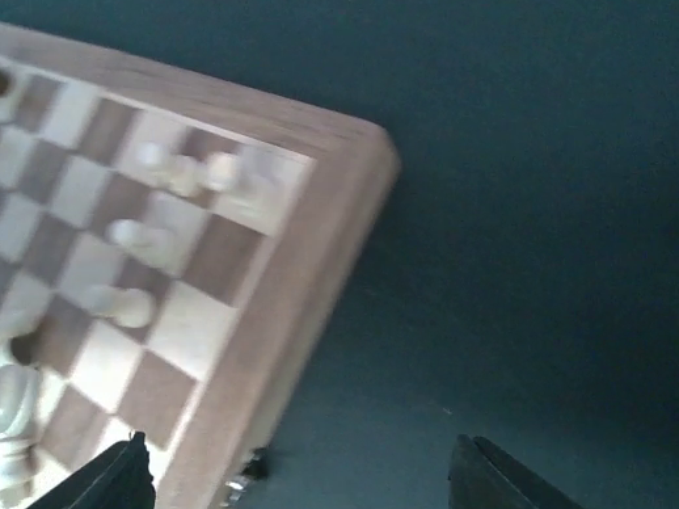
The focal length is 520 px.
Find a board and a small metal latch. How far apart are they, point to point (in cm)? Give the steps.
Board: at (202, 378), depth ≈ 19.4 cm
Small metal latch: at (254, 470), depth ≈ 19.6 cm
Offset across the image ≈ 4.0 cm
Depth offset = 19.6 - 19.4 = 0.2 cm
Distance = sqrt(offset across the image^2 + depth offset^2) = sqrt(4.0^2 + 0.2^2) = 4.0 cm
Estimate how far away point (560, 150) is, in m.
0.18
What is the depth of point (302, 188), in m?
0.19
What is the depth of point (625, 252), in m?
0.17
